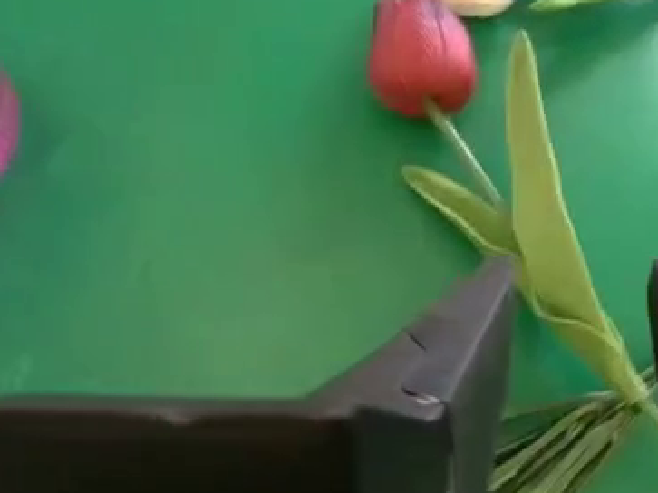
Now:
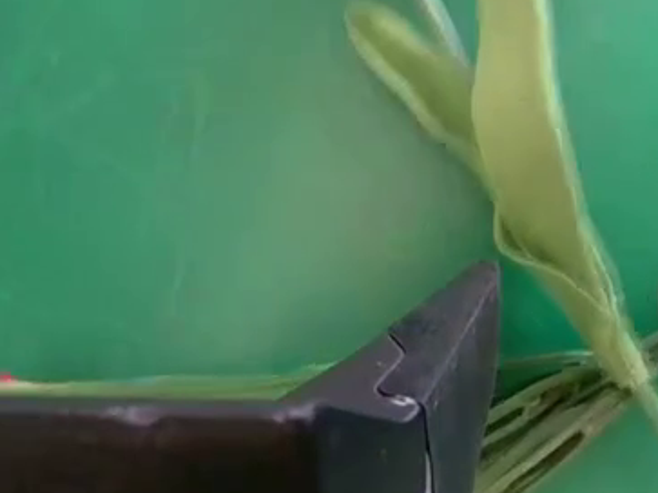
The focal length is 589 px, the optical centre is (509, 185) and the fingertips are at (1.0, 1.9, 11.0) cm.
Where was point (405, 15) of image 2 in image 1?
[443, 175]
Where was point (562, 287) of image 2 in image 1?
[581, 334]
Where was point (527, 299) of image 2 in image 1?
[554, 356]
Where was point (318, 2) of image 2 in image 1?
[382, 169]
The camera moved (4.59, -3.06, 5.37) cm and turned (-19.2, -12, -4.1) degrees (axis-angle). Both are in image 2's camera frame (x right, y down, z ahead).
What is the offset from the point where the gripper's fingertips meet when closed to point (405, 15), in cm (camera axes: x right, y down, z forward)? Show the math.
Same point in image 1: (443, 175)
Lens distortion: small
Without the rotation = (443, 175) rotated by (19.2, 12, 4.1) degrees = (576, -32)
Shift in x = 576 - 405 = 171 px
Pixels from centre = 576 - 509 = 67 px
Depth = (focal length * move right - pixels from centre * move ahead) / shift = (589 * 4.59 - 67 * 5.37) / 171 = (2703.51 - 359.79) / 171 = 2343.72 / 171 = 13.7 cm
Right of the camera = (x - centre x) * depth / focal length = (405 - 509) * 13.7 / 589 = -2.4 cm
Down from the camera = (y - centre y) * depth / focal length = (15 - 185) * 13.7 / 589 = -4.0 cm
From the fingertips = (right, down, depth) - fingertips = (-2.4, -4.0, 13.7) - (1.0, 1.9, 11.0) = (-3.4, -5.9, 2.7) cm
Is that point where the fingertips would close? no
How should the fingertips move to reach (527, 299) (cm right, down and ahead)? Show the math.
Same point in image 1: (554, 356)
Lens distortion: small
Without the rotation = (554, 356) rotated by (19.2, 12, 4.1) degrees = (673, 163)
Shift in x = 673 - 527 = 146 px
Pixels from centre = 673 - 509 = 164 px
Depth = (focal length * move right - pixels from centre * move ahead) / shift = (589 * 4.59 - 164 * 5.37) / 146 = (2703.51 - 880.68) / 146 = 1822.83 / 146 = 12.5 cm
Right of the camera = (x - centre x) * depth / focal length = (527 - 509) * 12.5 / 589 = 0.4 cm
Down from the camera = (y - centre y) * depth / focal length = (299 - 185) * 12.5 / 589 = 2.4 cm
From the fingertips = (right, down, depth) - fingertips = (0.4, 2.4, 12.5) - (1.0, 1.9, 11.0) = (-0.6, 0.5, 1.5) cm
Is that point where the fingertips would close? maybe
